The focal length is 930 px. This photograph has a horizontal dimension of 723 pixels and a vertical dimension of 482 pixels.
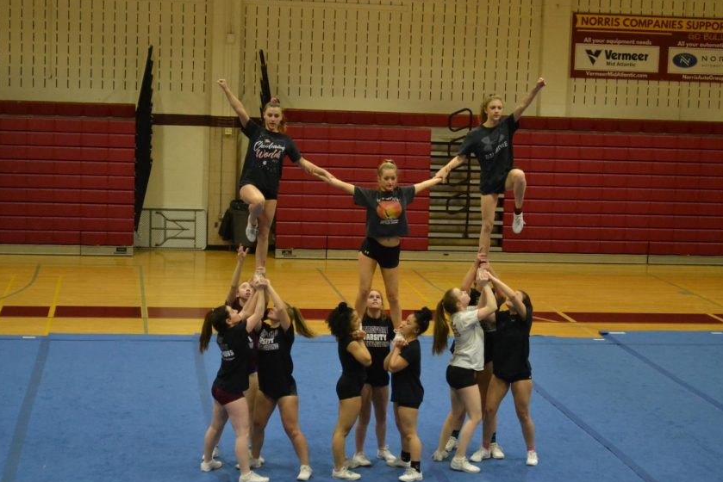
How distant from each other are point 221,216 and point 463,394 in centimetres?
1268

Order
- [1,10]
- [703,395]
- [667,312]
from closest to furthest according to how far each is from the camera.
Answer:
[703,395] < [667,312] < [1,10]

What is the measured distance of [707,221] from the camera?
19.5m

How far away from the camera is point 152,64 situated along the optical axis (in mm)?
18674

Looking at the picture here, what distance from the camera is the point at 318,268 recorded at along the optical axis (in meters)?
17.6

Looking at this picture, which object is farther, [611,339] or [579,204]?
[579,204]

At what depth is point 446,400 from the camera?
31.5ft

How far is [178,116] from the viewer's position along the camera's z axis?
63.1ft

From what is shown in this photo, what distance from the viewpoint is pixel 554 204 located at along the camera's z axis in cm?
1923

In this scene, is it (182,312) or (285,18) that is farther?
(285,18)

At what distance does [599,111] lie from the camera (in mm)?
19856

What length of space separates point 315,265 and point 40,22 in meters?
7.35

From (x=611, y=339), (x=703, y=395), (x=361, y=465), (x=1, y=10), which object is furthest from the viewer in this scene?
(x=1, y=10)

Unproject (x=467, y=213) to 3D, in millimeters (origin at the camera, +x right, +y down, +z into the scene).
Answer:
(2160, -553, 19010)

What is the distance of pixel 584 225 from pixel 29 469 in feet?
46.5

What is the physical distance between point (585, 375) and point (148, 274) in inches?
341

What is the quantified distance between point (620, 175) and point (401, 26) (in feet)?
18.0

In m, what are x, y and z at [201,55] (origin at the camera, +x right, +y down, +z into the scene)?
(-3.28, -3.80, 19.15)

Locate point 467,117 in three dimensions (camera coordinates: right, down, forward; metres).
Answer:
(2.22, -2.59, 19.53)

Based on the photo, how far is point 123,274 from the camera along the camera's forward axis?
16.2 meters

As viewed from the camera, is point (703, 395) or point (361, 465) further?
point (703, 395)

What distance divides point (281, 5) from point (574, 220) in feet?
24.6

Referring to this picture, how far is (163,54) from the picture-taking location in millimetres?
19079
